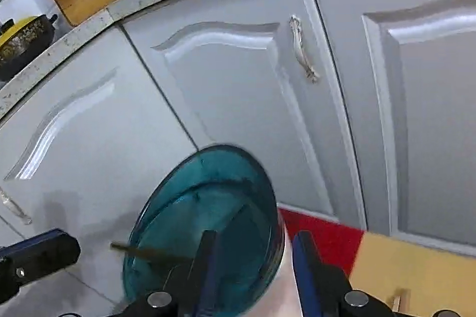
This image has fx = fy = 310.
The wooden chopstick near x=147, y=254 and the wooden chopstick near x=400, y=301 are 0.203 meters apart.
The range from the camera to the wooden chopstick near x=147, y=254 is 0.205 meters.
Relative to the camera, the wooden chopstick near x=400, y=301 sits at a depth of 0.215 meters.
